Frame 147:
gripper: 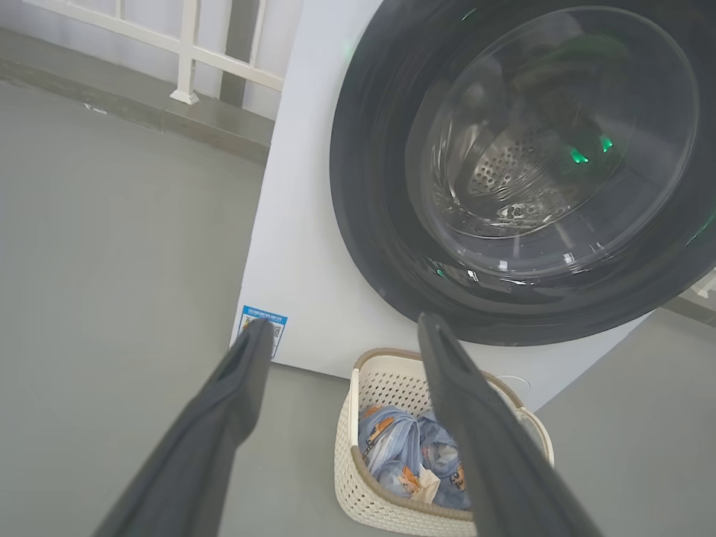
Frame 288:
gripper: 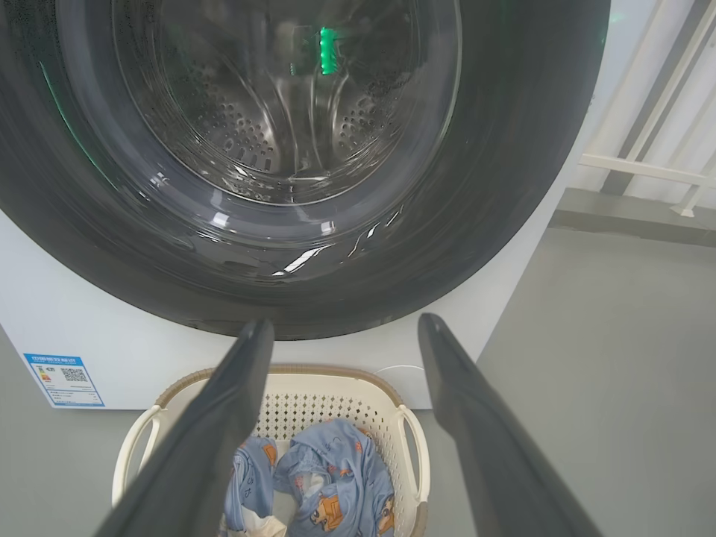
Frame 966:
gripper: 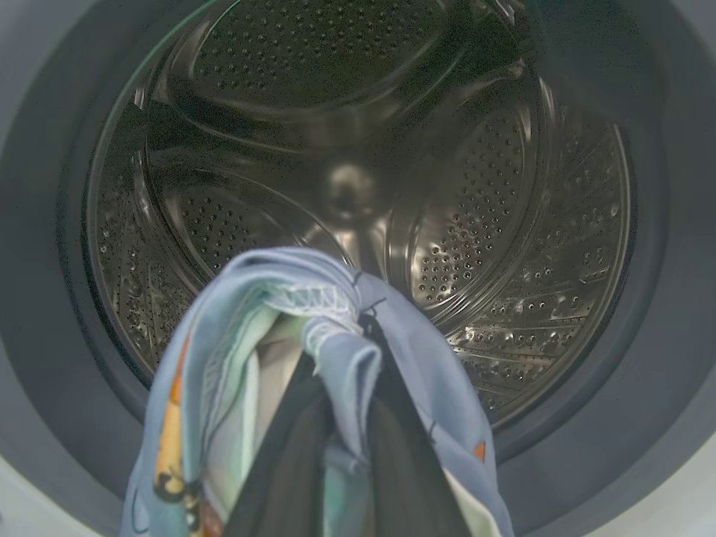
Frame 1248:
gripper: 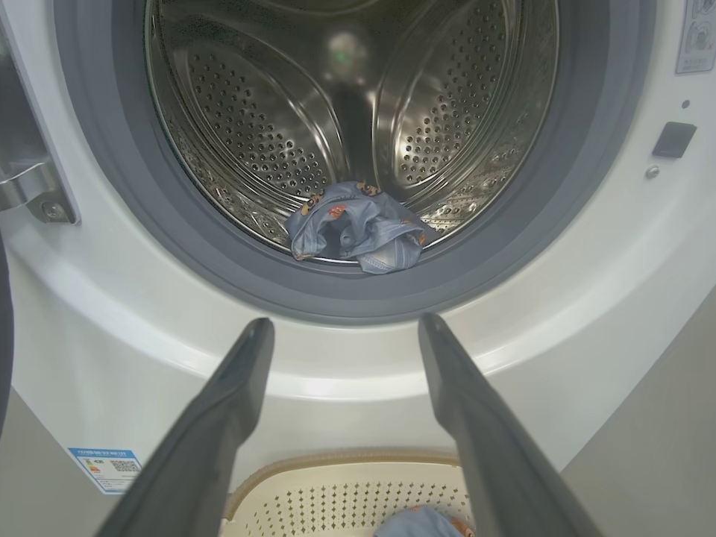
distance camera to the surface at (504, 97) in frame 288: 0.266 meters
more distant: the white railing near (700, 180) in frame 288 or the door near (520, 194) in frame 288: the white railing
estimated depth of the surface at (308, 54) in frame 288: 0.302 meters
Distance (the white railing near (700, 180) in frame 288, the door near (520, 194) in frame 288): 1.274 meters
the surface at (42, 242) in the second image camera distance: 0.295 meters
